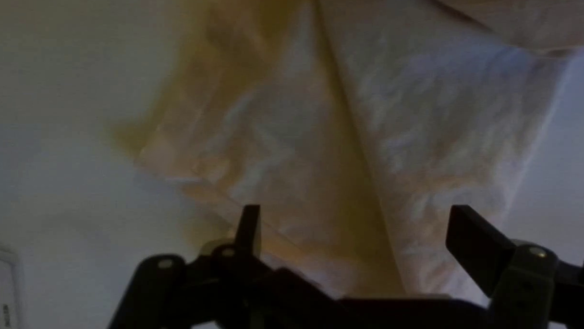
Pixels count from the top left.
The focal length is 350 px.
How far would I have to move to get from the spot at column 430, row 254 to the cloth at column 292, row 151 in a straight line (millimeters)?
99 mm
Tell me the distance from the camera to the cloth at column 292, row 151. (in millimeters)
210 mm
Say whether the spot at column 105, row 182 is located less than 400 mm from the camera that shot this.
Yes
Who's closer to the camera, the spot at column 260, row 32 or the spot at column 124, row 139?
The spot at column 260, row 32
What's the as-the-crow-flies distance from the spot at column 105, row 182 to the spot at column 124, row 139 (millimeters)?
38 mm
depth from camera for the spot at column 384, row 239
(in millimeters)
214 mm
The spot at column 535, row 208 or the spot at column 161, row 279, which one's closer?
The spot at column 161, row 279
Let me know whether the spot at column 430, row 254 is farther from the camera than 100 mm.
Yes
